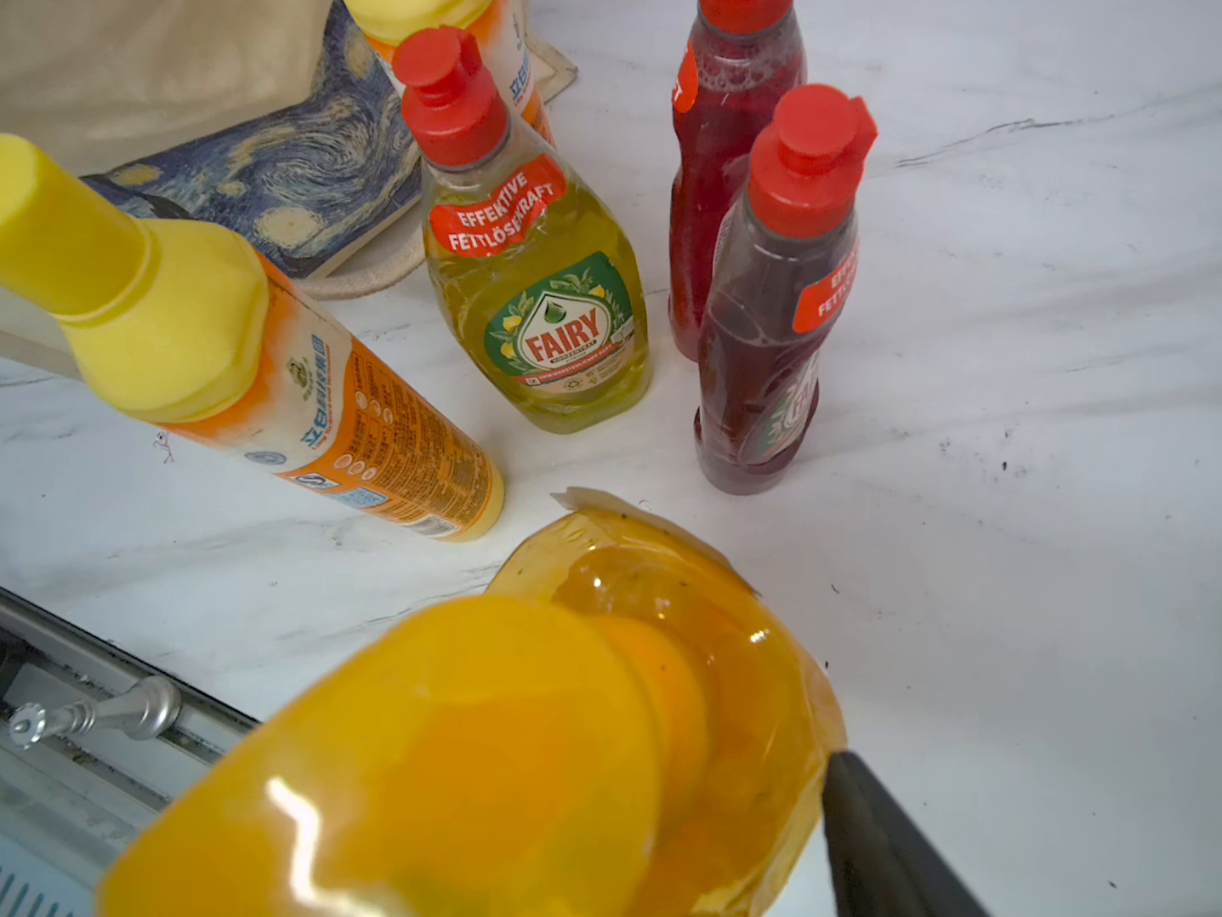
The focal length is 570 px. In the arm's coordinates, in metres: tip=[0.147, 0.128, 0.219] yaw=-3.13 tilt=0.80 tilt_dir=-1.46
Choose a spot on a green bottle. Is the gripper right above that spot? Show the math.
Green bottle: at (544, 301)
Where the gripper would land: (706, 715)
Gap right in the picture ≈ -0.061 m
Gap up in the picture ≈ 0.157 m
Picture right, in the arm's axes = (cos(yaw), sin(yaw)) = (cos(-3.13), sin(-3.13)) = (-1.000, -0.012)
Picture up, in the arm's axes = (-sin(yaw), cos(yaw)) = (0.012, -1.000)
Move = gap right × picture right + gap up × picture up = -0.061 × (-1.000, -0.012) + 0.157 × (0.012, -1.000) = (0.063, -0.156) m
Goal = tip + move = (0.147, 0.128) + (0.063, -0.156) = (0.210, -0.028) m
Length of the move = √(0.063² + (-0.156)²) = 0.168 m
Lined up (within 0.02 m)? 0.168 ≥ 0.02, so no
